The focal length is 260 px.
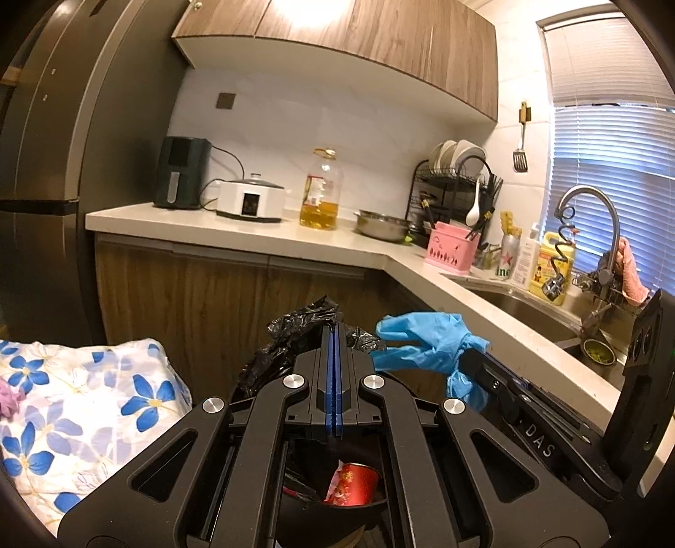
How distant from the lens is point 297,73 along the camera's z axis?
97.2 cm

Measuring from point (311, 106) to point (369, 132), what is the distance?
32.3cm

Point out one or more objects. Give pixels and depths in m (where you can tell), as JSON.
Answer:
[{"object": "glove", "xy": [426, 342], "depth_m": 0.165}, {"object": "crumpled black trash bag", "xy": [312, 320]}, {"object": "red can", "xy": [354, 484]}]

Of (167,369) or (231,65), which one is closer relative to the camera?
(167,369)

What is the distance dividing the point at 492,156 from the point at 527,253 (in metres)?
0.57

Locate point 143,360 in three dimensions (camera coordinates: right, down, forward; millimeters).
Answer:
(-308, 147, 310)

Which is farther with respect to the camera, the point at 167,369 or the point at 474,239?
the point at 474,239

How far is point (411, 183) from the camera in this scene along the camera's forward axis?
4.281 feet

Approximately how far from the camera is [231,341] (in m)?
0.74

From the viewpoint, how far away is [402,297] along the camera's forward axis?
0.68 meters

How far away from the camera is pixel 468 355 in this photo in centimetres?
15.0

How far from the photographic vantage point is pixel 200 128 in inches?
38.68

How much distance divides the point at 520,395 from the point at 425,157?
1.43 metres

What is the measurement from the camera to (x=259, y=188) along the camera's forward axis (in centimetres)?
85.8

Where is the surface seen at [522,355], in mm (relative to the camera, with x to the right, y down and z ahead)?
(255, 118, 267)

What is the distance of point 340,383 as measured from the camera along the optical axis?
3.30 inches

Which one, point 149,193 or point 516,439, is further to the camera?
point 149,193

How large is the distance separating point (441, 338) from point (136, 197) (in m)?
1.17
